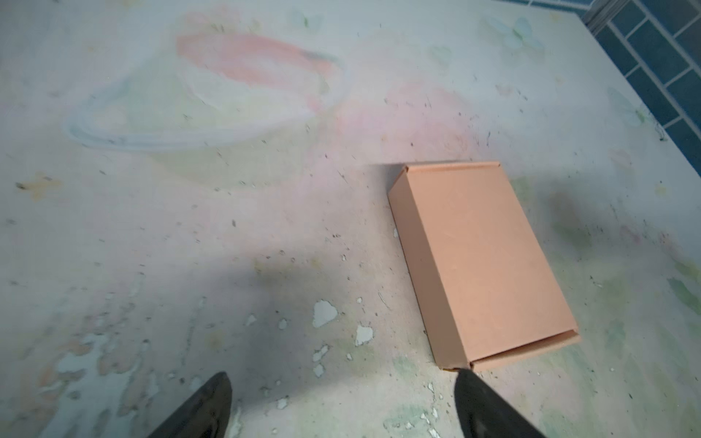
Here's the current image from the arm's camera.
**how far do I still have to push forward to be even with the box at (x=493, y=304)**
3.1 in ahead.

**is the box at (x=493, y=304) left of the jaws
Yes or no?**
No.

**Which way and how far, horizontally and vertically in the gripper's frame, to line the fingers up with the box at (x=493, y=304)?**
Move 4.5 in to the right and 1.3 in down.

